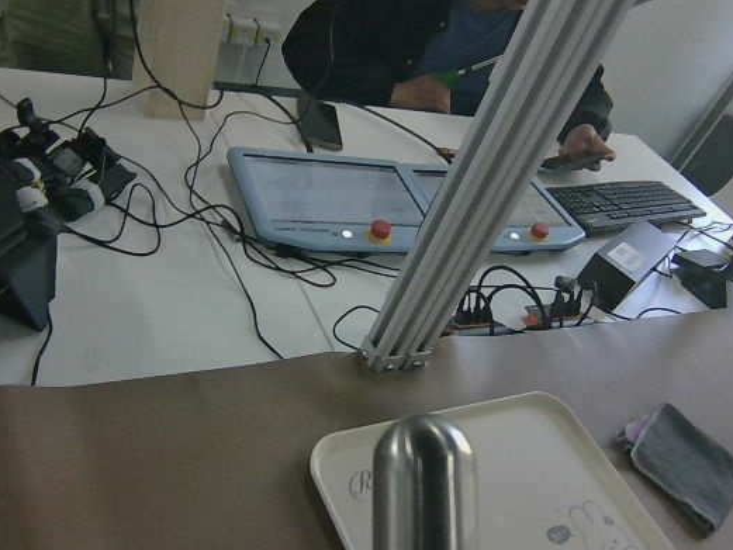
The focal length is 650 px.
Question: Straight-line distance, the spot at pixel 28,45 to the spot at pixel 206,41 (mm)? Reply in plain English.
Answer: A straight line from the spot at pixel 28,45 to the spot at pixel 206,41 would be 501 mm long.

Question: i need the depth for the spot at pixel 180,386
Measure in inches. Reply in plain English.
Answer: The estimated depth of the spot at pixel 180,386 from the camera is 21.8 in.

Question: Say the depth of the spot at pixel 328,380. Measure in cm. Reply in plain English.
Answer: The camera is separated from the spot at pixel 328,380 by 61.1 cm.

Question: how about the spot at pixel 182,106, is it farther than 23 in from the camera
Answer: Yes.

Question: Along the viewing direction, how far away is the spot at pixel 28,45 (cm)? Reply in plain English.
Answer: The spot at pixel 28,45 has a depth from the camera of 126.6 cm.

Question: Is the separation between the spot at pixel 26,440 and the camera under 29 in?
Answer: Yes.

